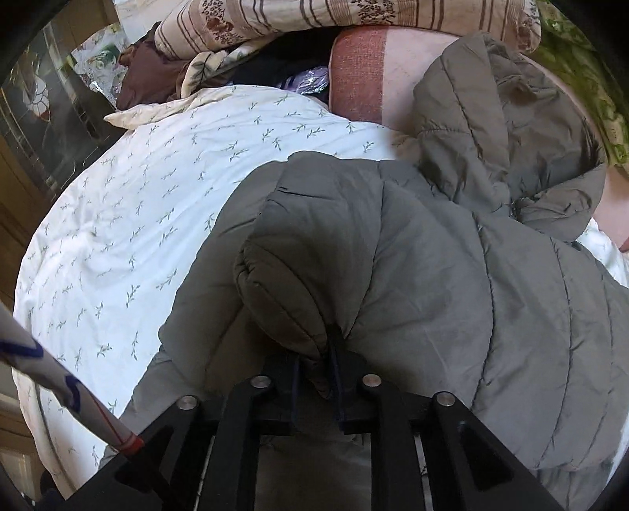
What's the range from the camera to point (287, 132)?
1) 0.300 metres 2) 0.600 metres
1)

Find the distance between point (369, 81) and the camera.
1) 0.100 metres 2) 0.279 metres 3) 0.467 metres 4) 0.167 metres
2)

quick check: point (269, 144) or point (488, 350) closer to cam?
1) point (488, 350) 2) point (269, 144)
1)

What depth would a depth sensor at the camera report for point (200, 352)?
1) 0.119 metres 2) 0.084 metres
1)

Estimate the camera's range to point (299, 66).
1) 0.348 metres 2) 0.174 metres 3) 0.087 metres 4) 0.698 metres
1)

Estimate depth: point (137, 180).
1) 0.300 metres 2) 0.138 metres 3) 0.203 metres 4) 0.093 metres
1)

